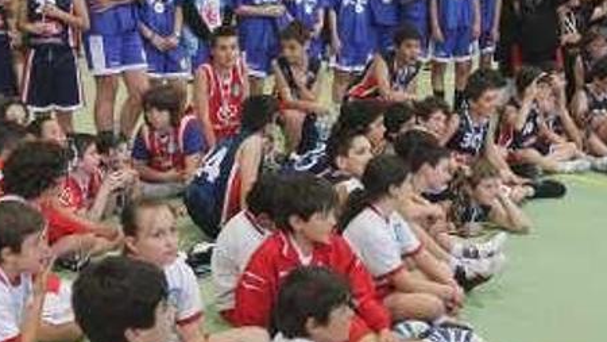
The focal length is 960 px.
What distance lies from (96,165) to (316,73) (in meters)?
2.83

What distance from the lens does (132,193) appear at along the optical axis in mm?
5684

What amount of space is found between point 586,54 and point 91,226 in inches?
196

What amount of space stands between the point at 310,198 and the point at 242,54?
378 centimetres

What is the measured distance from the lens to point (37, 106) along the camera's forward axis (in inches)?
267

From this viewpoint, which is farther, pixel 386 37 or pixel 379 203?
pixel 386 37

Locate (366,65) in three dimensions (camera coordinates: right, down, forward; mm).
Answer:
(557, -939, 8624)

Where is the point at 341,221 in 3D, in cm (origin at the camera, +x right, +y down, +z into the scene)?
(17, 22, 428)

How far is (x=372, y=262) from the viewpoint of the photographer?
4153mm

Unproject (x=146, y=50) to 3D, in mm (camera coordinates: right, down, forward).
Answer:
(-1176, -898, 7143)

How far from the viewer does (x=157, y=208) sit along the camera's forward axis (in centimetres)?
353

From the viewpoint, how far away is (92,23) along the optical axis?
266 inches

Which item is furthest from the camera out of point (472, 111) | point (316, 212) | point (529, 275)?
point (472, 111)

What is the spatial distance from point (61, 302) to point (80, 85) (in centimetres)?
313

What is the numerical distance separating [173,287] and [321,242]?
653 mm

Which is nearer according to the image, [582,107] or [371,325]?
[371,325]

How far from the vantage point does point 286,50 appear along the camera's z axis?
706cm

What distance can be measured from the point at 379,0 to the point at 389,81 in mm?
1484

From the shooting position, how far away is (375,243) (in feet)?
13.6

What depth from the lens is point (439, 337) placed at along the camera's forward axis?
4088 millimetres

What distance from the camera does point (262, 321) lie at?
381cm

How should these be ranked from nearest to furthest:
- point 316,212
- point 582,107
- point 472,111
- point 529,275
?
point 316,212 → point 529,275 → point 472,111 → point 582,107

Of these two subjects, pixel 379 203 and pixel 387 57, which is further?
pixel 387 57
